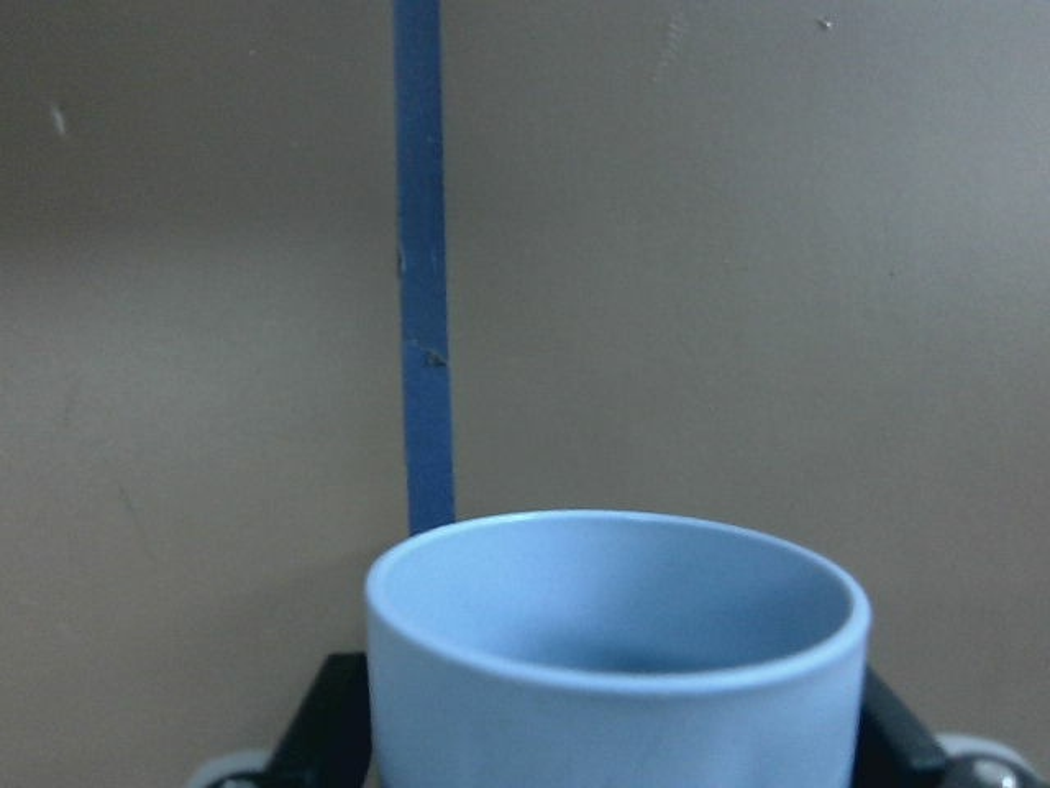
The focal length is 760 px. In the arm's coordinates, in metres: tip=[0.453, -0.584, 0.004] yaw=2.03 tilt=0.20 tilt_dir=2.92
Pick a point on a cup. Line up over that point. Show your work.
Cup: pixel (555, 649)
Going straight down, the gripper lands at: (585, 671)
Gap right in the picture ≈ -0.006 m
Gap up in the picture ≈ 0.005 m
Picture right, in the arm's axes = (cos(yaw), sin(yaw)) = (cos(2.03), sin(2.03)) = (-0.443, 0.896)
Picture up, in the arm's axes = (-sin(yaw), cos(yaw)) = (-0.896, -0.443)
Move = gap right × picture right + gap up × picture up = -0.006 × (-0.443, 0.896) + 0.005 × (-0.896, -0.443) = (-0.002, -0.008) m
New position = tip + move = (0.453, -0.584) + (-0.002, -0.008) = (0.451, -0.592) m
Distance to move = √((-0.002)² + (-0.008)²) = 0.008 m
Lined up before the move (within 0.02 m)? 0.008 < 0.02, so yes
